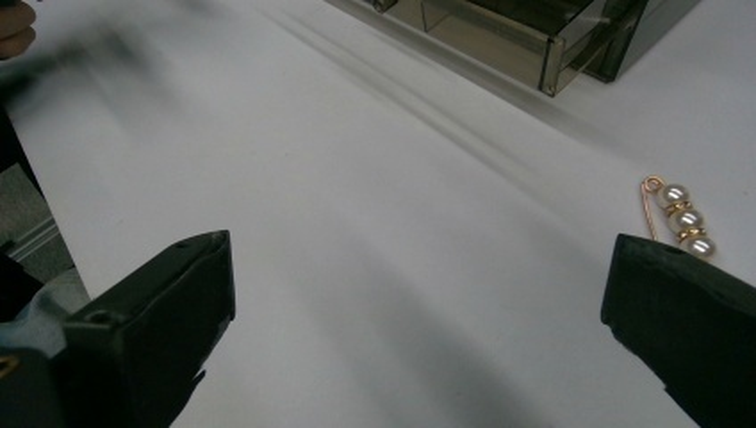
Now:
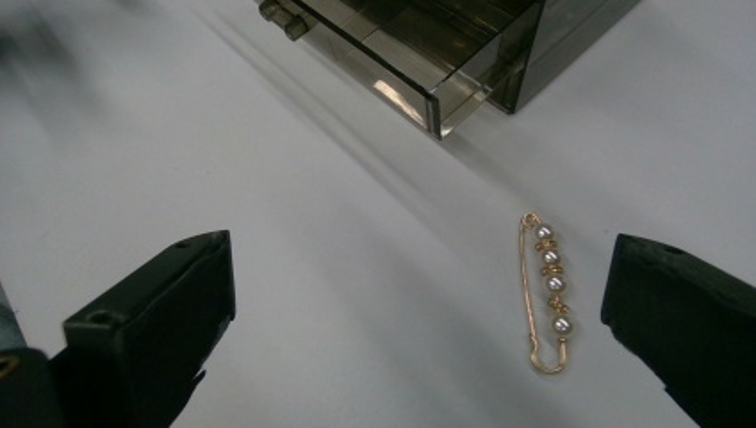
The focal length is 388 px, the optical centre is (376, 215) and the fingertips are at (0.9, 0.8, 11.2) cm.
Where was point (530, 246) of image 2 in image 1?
[657, 211]
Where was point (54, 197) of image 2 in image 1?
[128, 185]
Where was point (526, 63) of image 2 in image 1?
[640, 16]
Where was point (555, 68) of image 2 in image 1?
[657, 32]
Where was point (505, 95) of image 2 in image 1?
[604, 62]
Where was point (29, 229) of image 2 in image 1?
[104, 217]
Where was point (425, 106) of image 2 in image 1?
[544, 52]
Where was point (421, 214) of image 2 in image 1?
[524, 184]
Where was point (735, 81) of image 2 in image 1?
out of view
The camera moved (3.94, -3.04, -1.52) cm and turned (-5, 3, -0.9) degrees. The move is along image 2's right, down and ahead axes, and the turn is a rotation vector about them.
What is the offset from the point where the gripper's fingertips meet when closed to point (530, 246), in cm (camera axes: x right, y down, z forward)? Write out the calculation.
In image 1: (657, 211)
Lens distortion: small
Without the rotation = (657, 211) rotated by (5, -3, 0.9) degrees = (628, 182)
Disparity in x = 628 − 530 = 98 px
Pixels from centre = 628 − 376 = 252 px
Depth = (focal length × move right − pixels from centre × move ahead) ÷ disparity = (388 × 3.94 − 252 × (-1.52)) ÷ 98 = (1528.72 − (-383.04)) ÷ 98 = 1911.76 ÷ 98 = 19.5 cm
Right of the camera = (x − centre x) × depth ÷ focal length = (530 − 376) × 19.5 ÷ 388 = 7.7 cm
Down from the camera = (y − centre y) × depth ÷ focal length = (246 − 215) × 19.5 ÷ 388 = 1.6 cm
Offset = (right, down, depth) − fingertips = (7.7, 1.6, 19.5) − (0.9, 0.8, 11.2) = (6.8, 0.8, 8.3) cm
Between the fingers? no
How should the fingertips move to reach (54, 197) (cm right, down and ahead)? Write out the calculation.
In image 1: (128, 185)
Lens distortion: small
Without the rotation = (128, 185) rotated by (5, -3, 0.9) degrees = (96, 145)
Disparity in y = 145 − 197 = -52 px
Pixels from centre = 145 − 215 = -70 px
Depth = (focal length × move down − pixels from centre × move ahead) ÷ disparity = (388 × (-3.04) − (-70) × (-1.52)) ÷ (-52) = (-1179.52 − 106.4) ÷ (-52) = -1285.92 ÷ (-52) = 24.7 cm
Right of the camera ≈ -20.7 cm
Down from the camera ≈ -1.2 cm
Offset = (right, down, depth) − fingertips = (-20.7, -1.2, 24.7) − (0.9, 0.8, 11.2) = (-21.6, -2.0, 13.5) cm
Between the fingers? no
